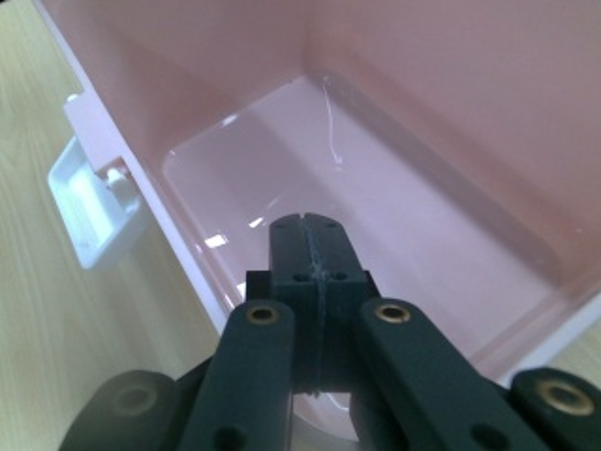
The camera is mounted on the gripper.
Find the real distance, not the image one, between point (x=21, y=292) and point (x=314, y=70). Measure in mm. roughly 236 millimeters
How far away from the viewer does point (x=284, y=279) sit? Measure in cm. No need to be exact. roughly 9 centimeters
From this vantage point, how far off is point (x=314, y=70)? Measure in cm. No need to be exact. roughly 29 centimeters
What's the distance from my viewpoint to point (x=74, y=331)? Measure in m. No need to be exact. roughly 0.21 meters
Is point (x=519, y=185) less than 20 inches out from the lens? yes
